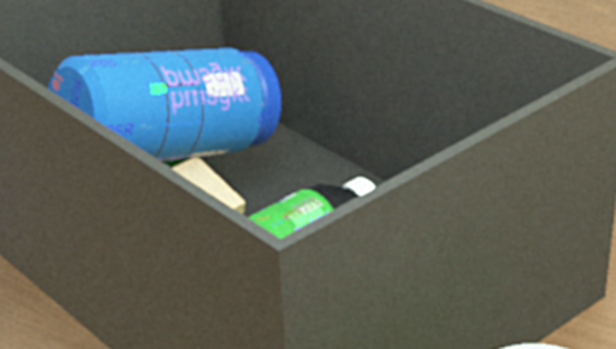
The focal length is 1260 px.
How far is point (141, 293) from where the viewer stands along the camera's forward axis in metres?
0.713

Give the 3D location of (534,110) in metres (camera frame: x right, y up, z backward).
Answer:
(0.119, 0.034, -0.674)

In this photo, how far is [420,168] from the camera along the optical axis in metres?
0.631

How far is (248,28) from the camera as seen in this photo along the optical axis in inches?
38.72

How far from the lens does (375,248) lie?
24.68 inches

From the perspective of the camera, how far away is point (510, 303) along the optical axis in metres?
0.736

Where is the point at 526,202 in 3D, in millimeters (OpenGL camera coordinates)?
(120, -16, -704)

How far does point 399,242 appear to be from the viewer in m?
0.638

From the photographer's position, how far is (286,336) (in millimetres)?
606

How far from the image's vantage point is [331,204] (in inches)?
32.27

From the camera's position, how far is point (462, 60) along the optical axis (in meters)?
0.814

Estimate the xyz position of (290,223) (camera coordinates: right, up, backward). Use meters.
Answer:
(-0.011, -0.031, -0.802)
